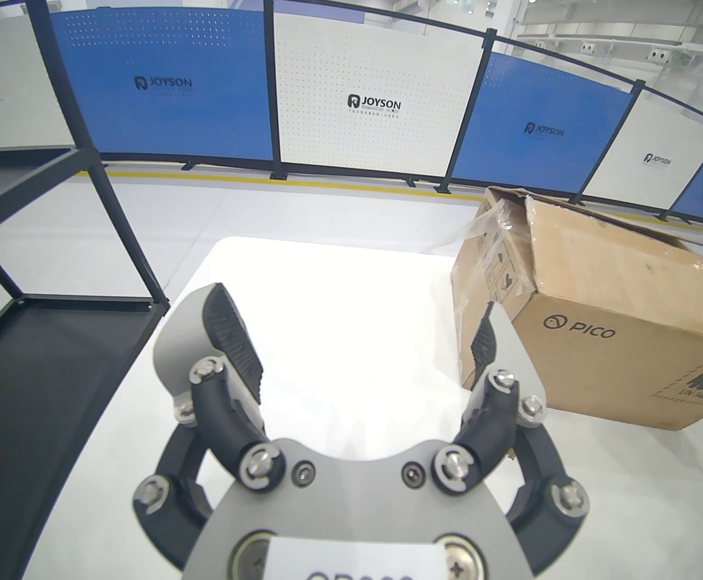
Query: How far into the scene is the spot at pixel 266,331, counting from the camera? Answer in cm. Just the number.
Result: 35.0
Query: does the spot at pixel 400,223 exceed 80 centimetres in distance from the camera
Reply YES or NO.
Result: YES.
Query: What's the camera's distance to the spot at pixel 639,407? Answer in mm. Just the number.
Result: 275
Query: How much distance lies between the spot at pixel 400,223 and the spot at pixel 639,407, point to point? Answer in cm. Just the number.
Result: 176.3
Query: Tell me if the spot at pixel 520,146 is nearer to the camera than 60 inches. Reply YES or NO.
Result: NO.
